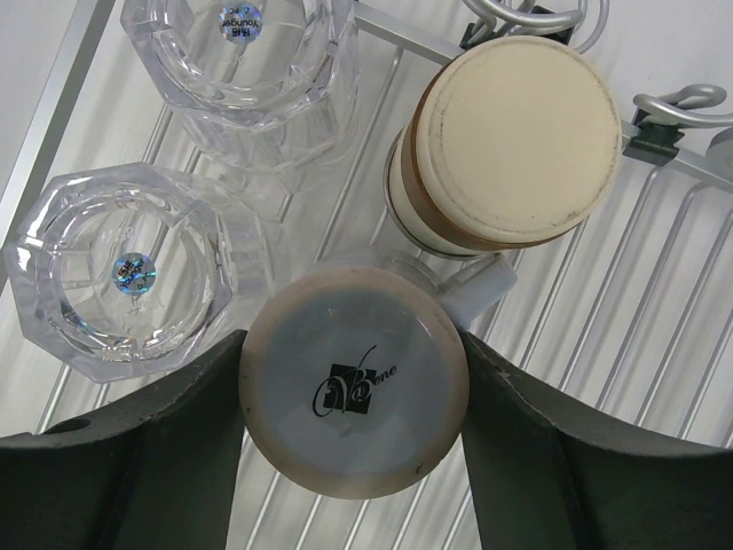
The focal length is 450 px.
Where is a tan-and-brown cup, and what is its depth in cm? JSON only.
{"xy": [515, 138], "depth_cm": 13.8}
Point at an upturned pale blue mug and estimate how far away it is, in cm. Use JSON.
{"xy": [355, 395], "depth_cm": 11.5}
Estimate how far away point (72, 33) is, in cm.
16.5
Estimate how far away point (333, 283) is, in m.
0.114
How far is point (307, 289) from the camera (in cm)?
11.4
